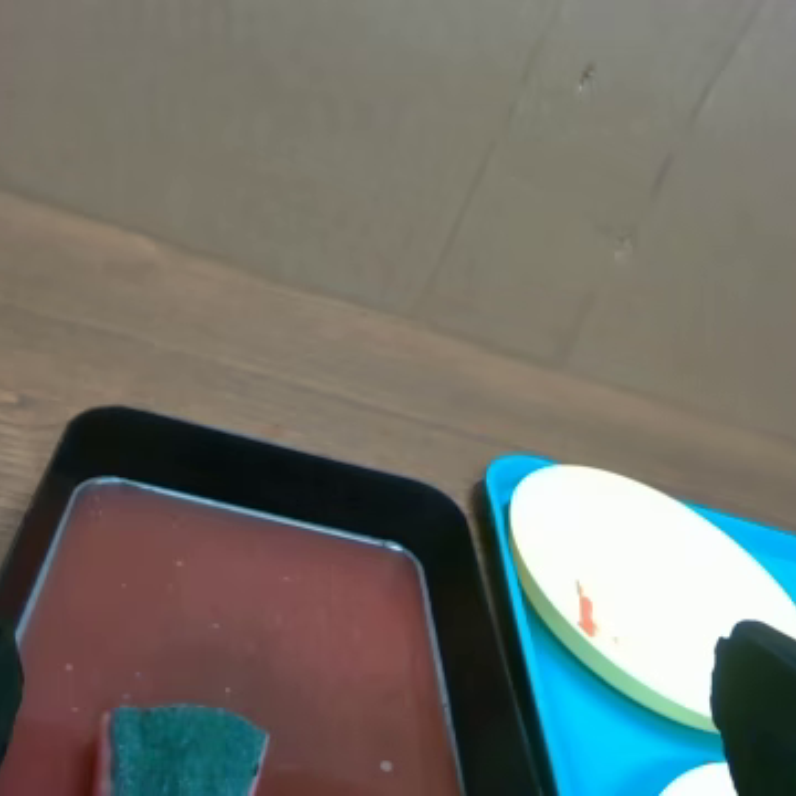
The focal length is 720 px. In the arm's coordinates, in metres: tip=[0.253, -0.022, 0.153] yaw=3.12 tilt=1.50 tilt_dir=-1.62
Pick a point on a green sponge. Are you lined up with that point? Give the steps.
Green sponge: pixel (186, 748)
Going straight down, the gripper lands: below the picture
Gap right in the picture ≈ -0.005 m
Gap up in the picture ≈ 0.063 m
Picture right, in the arm's axes = (cos(yaw), sin(yaw)) = (cos(3.12), sin(3.12)) = (-1.000, 0.022)
Picture up, in the arm's axes = (-sin(yaw), cos(yaw)) = (-0.022, -1.000)
Move = gap right × picture right + gap up × picture up = -0.005 × (-1.000, 0.022) + 0.063 × (-0.022, -1.000) = (0.004, -0.063) m
New position = tip + move = (0.253, -0.022) + (0.004, -0.063) = (0.257, -0.085) m
Length of the move = √(0.004² + (-0.063)²) = 0.063 m
Lined up (within 0.02 m)? 0.063 ≥ 0.02, so no
